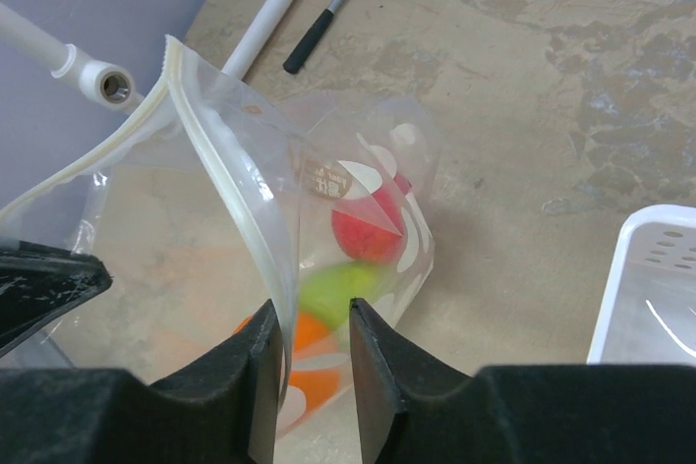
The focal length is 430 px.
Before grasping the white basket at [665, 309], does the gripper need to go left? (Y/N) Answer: N.
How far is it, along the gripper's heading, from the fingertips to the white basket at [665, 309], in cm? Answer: 7 centimeters.
